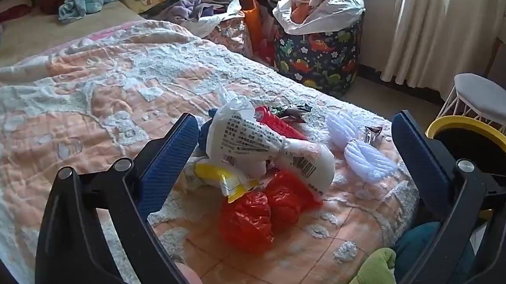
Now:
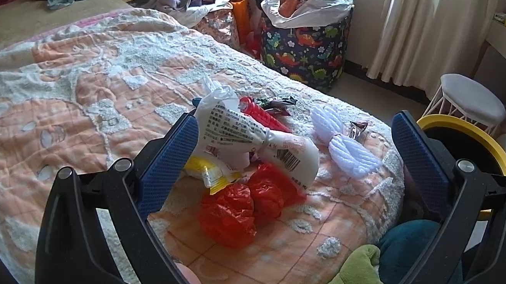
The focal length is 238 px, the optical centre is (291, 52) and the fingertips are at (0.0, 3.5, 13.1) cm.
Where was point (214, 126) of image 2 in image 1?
[231, 136]
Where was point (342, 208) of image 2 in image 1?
[358, 213]
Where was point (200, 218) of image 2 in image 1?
[219, 225]
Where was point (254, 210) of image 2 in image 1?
[271, 217]
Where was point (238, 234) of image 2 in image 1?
[256, 241]
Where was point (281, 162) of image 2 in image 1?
[297, 169]
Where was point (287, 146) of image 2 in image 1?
[303, 153]
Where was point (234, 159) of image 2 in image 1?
[251, 168]
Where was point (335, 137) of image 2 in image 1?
[350, 143]
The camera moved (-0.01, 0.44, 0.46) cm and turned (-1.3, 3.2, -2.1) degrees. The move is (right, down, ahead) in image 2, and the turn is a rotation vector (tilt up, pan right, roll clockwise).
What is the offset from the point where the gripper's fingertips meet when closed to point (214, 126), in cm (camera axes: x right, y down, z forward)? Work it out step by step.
In image 1: (231, 136)
Lens distortion: small
With the camera's turn undone = (231, 136) rotated by (1.3, -3.2, 2.1) degrees = (214, 129)
Disparity in y = 129 - 126 = 3 px, too small to triangulate
Estimated depth ~ 22.8 cm
Right of the camera ~ -8.0 cm
Down from the camera ~ 7.6 cm
From the fingertips = (right, down, depth) - fingertips = (-8.0, 7.6, 22.8) - (0.0, 3.5, 13.1) = (-8.0, 4.1, 9.7) cm
Between the fingers? no
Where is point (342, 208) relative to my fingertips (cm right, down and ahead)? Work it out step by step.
In image 1: (358, 213)
Lens distortion: too large to triangulate
Estimated depth ~ 24.4 cm
Right of the camera ~ 6.3 cm
Down from the camera ~ 19.5 cm
From the fingertips = (right, down, depth) - fingertips = (6.3, 19.5, 24.4) - (0.0, 3.5, 13.1) = (6.3, 16.0, 11.3) cm
Between the fingers? no
